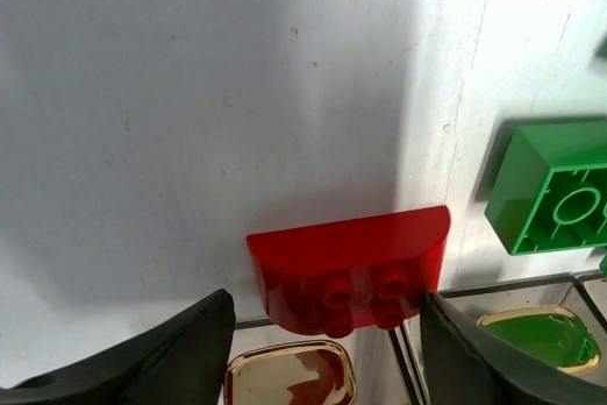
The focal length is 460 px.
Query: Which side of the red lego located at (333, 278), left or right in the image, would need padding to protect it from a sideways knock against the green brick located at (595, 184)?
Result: Right.
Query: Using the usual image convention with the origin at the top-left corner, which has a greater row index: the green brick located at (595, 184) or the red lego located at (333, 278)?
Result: The red lego.
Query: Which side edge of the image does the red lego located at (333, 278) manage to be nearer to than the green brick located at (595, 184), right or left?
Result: Left.
